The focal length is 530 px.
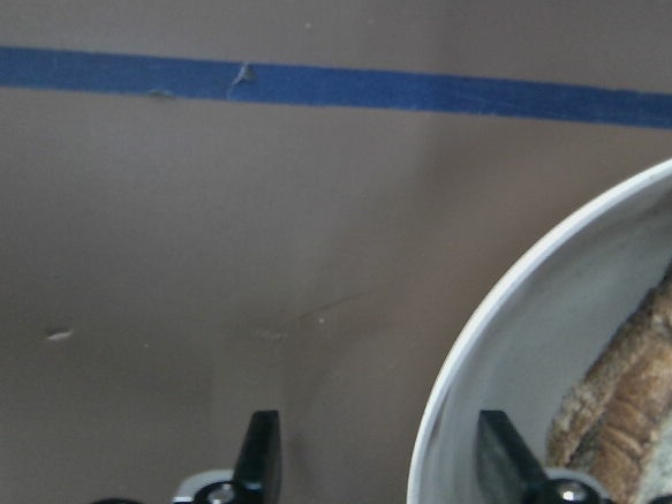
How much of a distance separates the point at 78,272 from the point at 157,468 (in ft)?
0.221

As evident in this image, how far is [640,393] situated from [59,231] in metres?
0.161

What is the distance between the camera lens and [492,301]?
0.150m

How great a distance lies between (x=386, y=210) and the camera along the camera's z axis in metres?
0.153

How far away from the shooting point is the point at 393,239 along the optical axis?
0.509 feet

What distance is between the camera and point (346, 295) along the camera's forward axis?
6.25 inches

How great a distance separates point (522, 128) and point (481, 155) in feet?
0.044

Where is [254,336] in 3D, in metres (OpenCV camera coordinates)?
(-0.024, 0.025, 0.160)

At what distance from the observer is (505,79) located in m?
0.146

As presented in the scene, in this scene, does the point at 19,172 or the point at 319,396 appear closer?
the point at 19,172

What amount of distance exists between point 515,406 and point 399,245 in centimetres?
6.6

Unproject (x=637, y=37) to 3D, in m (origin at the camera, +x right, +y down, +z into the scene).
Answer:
(0.083, -0.059, 0.146)

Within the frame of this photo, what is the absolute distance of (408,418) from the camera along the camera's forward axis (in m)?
0.172

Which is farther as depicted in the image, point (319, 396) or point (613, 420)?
point (319, 396)

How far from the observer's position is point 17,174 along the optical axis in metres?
0.141

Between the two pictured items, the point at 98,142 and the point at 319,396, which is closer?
the point at 98,142

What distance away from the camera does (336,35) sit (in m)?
0.139

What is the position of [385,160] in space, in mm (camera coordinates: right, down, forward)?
(14, -25, 149)

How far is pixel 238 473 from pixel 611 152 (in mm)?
132

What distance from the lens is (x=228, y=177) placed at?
14.6cm

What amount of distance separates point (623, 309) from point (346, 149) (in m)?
0.099
